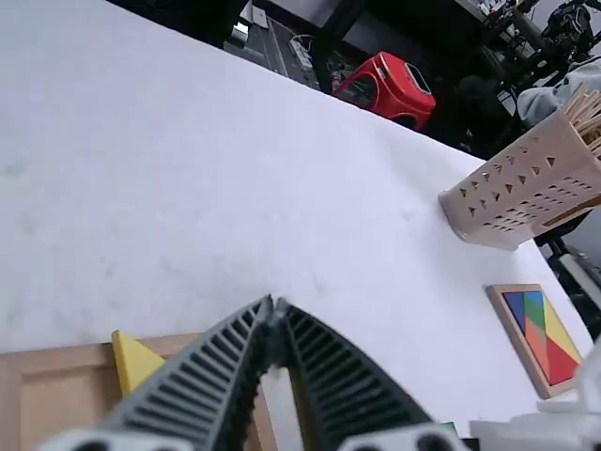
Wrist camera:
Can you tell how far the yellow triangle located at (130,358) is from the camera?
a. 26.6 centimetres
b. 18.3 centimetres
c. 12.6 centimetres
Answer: b
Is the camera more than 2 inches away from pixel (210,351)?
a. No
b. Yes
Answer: b
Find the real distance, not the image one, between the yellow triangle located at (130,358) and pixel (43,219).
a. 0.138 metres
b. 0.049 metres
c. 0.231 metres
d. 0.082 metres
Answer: d
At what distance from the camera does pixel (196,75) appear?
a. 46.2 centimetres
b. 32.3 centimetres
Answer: b
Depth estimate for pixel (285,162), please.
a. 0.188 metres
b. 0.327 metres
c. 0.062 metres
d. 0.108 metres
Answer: b
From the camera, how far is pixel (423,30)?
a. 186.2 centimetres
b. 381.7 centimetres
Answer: a
